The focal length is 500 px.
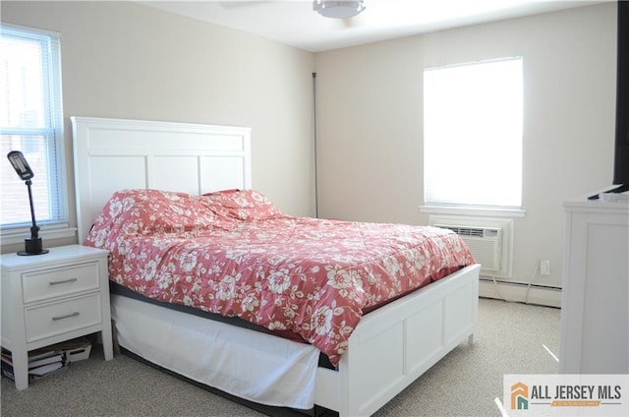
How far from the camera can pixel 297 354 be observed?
226 cm

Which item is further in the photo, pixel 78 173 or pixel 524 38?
pixel 524 38

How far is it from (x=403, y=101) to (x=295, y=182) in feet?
4.51

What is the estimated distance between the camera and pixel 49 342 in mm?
2789

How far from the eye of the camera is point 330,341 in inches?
81.3

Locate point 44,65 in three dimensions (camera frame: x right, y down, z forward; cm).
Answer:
(-175, -93, 326)

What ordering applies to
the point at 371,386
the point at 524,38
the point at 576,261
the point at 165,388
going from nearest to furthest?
the point at 576,261 → the point at 371,386 → the point at 165,388 → the point at 524,38

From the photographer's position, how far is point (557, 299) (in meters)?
4.11

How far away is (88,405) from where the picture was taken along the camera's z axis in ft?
8.23

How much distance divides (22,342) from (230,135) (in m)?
2.38

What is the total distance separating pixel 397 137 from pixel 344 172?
2.33 ft

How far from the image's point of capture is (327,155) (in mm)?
5398

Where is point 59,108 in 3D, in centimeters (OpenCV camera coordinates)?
(-168, -66, 331)

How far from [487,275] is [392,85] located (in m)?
2.00

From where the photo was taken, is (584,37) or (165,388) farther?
(584,37)

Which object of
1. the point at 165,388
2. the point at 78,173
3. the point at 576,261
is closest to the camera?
the point at 576,261

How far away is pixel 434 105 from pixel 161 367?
324 cm

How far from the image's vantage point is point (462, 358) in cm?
307

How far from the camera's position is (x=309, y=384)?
87.5 inches

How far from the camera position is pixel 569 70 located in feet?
13.1

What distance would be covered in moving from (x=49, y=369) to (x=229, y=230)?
4.44 feet

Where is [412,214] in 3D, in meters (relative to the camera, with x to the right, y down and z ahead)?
(0.94, 0.06, 4.85)

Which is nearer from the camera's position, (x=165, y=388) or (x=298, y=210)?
(x=165, y=388)
